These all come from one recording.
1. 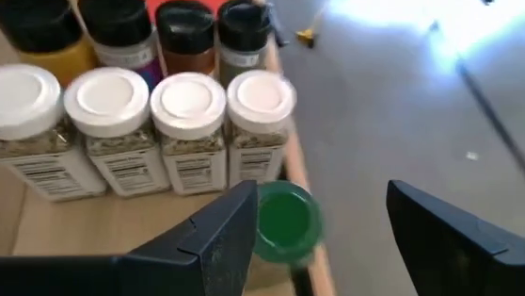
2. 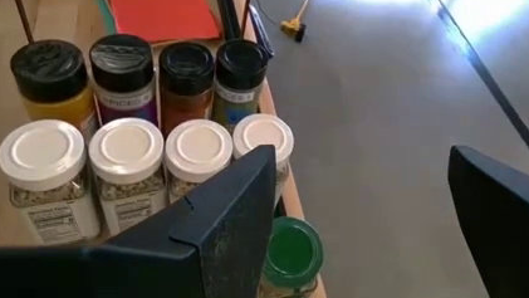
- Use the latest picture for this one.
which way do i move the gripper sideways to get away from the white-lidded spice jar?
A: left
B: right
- B
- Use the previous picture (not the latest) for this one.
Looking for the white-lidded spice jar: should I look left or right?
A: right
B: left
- B
